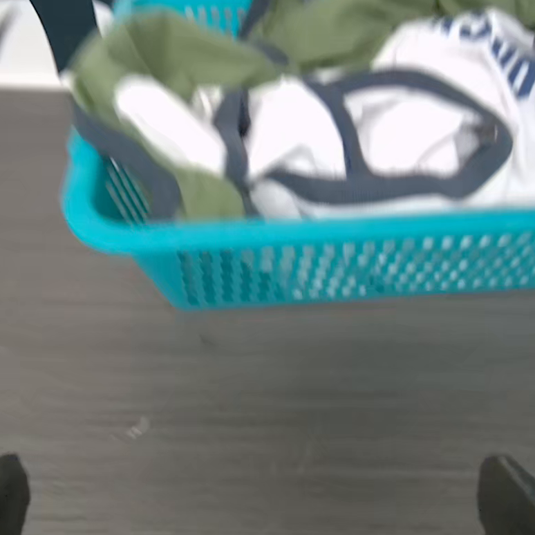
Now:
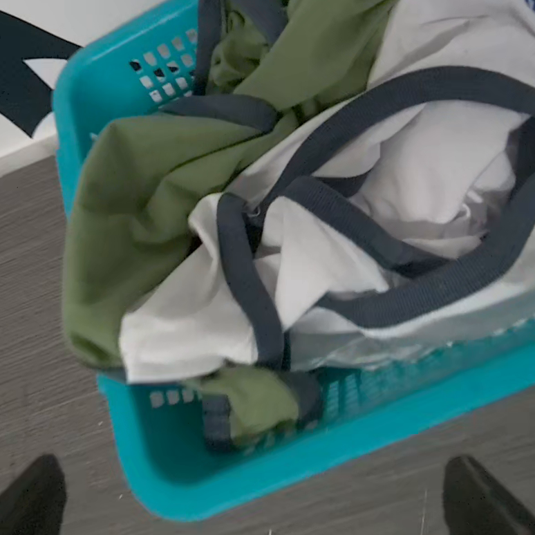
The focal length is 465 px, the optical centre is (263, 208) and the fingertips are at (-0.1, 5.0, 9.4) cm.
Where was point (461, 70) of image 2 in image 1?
[439, 80]
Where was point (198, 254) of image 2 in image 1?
[194, 113]
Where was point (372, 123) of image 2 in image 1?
[365, 88]
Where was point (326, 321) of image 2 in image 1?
[281, 195]
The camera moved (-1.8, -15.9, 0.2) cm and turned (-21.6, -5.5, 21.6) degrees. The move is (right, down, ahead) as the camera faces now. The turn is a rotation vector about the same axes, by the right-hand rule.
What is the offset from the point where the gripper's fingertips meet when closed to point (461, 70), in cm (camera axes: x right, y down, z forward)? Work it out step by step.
Same point in image 1: (439, 80)
Lens distortion: small
Corrected for the turn = (439, 80) rotated by (21.6, 5.5, -21.6) degrees = (425, -240)
Disparity in y = -240 - 70 = -310 px
Pixels from centre = -240 - 208 = -448 px
Depth = (focal length × move down - pixels from centre × move ahead) / disparity = (465 × (-15.9) - (-448) × 0.2) / (-310) = (-7393.5 - (-89.6)) / (-310) = -7303.9 / (-310) = 23.6 cm
Right of the camera ≈ 10.1 cm
Down from the camera ≈ -6.5 cm
From the fingertips = (right, down, depth) - fingertips = (10.1, -6.5, 23.6) - (-0.1, 5.0, 9.4) = (10.2, -11.5, 14.2) cm
Is that point where the fingertips would close? no
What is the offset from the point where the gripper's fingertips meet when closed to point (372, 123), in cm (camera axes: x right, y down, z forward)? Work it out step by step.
Same point in image 1: (365, 88)
Lens distortion: small
Corrected for the turn = (365, 88) rotated by (21.6, 5.5, -21.6) degrees = (337, -182)
Disparity in y = -182 - 123 = -305 px
Pixels from centre = -182 - 208 = -390 px
Depth = (focal length × move down - pixels from centre × move ahead) / disparity = (465 × (-15.9) - (-390) × 0.2) / (-305) = (-7393.5 - (-78)) / (-305) = -7315.5 / (-305) = 24.0 cm
Right of the camera ≈ 5.6 cm
Down from the camera ≈ -4.1 cm
From the fingertips = (right, down, depth) - fingertips = (5.6, -4.1, 24.0) - (-0.1, 5.0, 9.4) = (5.7, -9.1, 14.6) cm
Is that point where the fingertips would close? no
